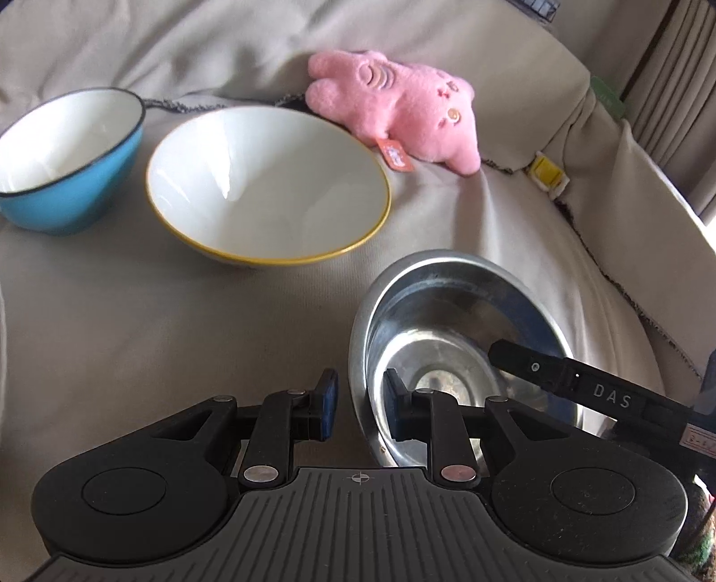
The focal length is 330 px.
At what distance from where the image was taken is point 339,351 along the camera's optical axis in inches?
8.13

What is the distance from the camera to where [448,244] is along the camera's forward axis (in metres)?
0.304

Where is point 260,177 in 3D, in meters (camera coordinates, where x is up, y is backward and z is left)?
(0.090, -0.238, 0.075)

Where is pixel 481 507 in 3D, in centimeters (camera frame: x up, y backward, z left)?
(-3.9, -5.0, -2.3)

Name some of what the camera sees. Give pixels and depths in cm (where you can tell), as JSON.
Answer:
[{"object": "small yellow box", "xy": [548, 173], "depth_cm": 53.4}, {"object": "blue bowl", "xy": [67, 161]}, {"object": "steel bowl", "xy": [448, 323], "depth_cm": 20.9}, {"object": "pink plush toy", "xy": [394, 108], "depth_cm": 34.0}]

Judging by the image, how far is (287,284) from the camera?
220 mm

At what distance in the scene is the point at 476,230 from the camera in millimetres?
321

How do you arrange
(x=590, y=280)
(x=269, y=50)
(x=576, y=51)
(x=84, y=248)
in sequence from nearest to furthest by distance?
(x=84, y=248) < (x=269, y=50) < (x=590, y=280) < (x=576, y=51)

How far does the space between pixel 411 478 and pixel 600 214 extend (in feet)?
1.949

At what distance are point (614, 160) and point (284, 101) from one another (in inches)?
21.78

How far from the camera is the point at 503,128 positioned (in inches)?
19.35

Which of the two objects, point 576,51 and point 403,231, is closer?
point 403,231

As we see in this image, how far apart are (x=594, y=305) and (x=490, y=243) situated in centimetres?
19.8

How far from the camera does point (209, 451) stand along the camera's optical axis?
0.066 metres

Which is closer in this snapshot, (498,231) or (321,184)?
(321,184)

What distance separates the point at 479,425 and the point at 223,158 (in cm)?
22.6

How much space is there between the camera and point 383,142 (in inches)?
13.87

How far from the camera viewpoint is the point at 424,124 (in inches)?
13.74
